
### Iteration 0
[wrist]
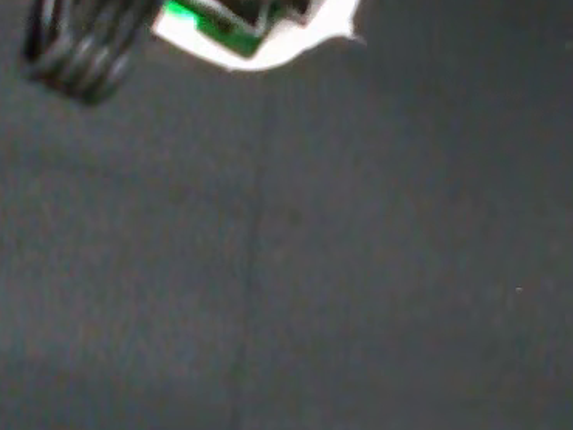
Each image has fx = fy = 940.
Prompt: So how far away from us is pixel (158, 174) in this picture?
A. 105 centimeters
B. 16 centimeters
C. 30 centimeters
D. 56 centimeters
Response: C. 30 centimeters

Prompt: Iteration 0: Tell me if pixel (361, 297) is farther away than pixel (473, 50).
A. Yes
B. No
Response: B. No

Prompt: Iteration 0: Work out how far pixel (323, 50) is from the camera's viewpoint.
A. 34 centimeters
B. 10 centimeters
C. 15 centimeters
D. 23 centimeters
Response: A. 34 centimeters


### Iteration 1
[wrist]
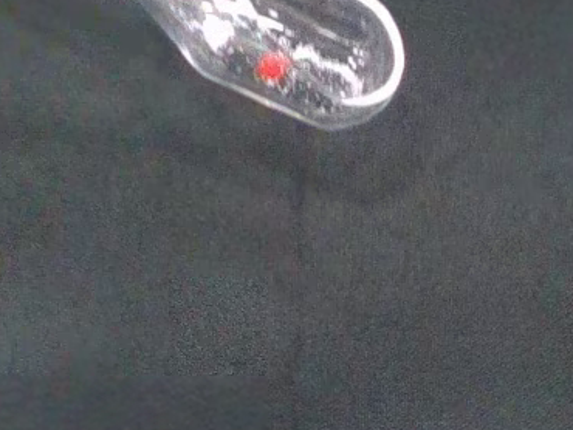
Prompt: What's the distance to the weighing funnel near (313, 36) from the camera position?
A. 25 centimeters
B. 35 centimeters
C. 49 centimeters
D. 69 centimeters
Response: A. 25 centimeters

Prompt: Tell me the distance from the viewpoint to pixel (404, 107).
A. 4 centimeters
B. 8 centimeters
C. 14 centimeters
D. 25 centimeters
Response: D. 25 centimeters

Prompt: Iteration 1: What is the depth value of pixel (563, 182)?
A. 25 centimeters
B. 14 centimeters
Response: A. 25 centimeters

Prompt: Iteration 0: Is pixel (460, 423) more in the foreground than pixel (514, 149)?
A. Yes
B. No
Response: A. Yes

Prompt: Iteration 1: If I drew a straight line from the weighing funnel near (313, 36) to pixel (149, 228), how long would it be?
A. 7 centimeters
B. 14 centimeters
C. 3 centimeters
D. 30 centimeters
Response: A. 7 centimeters

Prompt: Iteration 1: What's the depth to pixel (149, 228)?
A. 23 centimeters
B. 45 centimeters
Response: A. 23 centimeters

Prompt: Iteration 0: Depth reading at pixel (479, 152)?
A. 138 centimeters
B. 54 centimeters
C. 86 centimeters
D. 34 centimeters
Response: D. 34 centimeters

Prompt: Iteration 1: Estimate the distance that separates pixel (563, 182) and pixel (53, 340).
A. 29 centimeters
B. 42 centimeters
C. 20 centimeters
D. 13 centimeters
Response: D. 13 centimeters

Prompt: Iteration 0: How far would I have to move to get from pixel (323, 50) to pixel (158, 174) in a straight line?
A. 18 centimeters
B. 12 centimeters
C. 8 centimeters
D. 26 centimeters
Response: C. 8 centimeters

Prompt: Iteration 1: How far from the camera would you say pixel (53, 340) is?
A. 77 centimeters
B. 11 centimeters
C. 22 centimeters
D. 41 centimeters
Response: C. 22 centimeters

